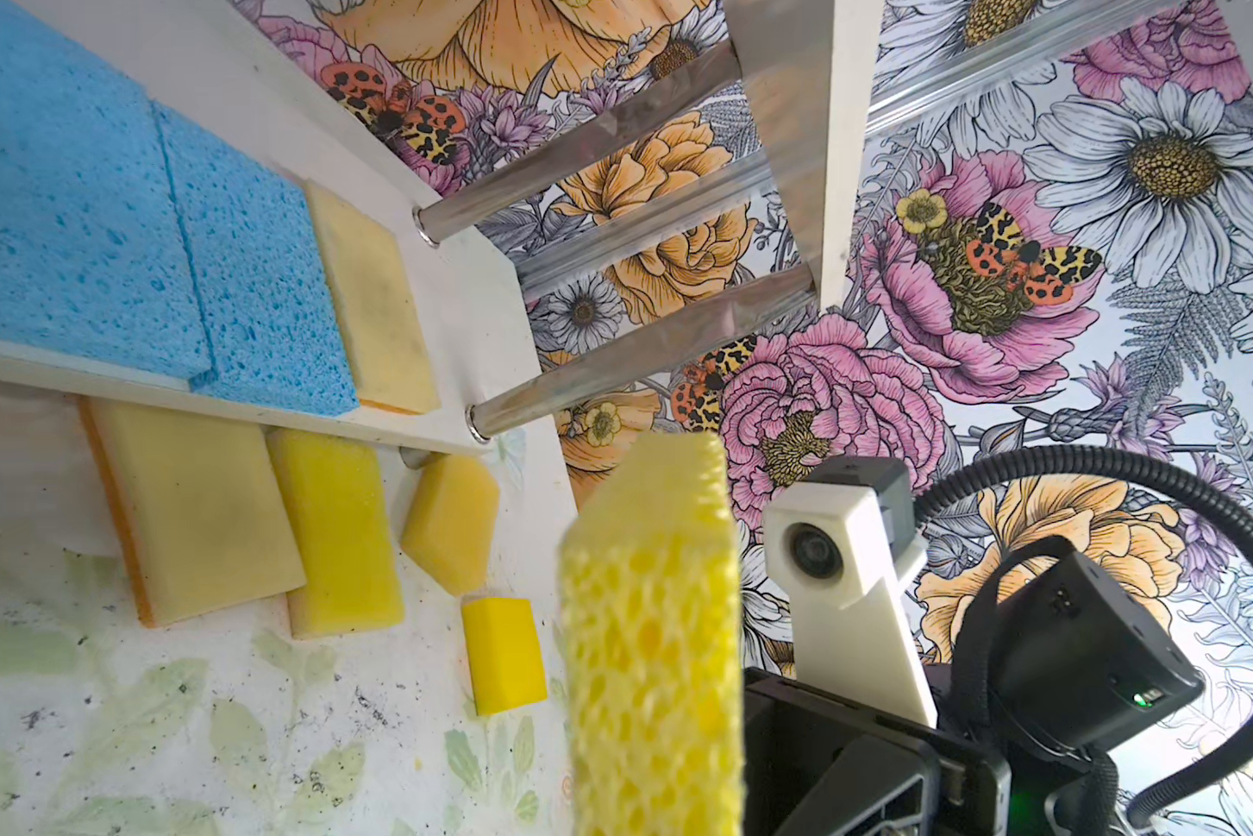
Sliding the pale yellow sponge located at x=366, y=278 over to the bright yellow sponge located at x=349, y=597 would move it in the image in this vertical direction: down.
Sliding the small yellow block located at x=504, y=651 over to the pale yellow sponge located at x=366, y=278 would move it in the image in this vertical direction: up.
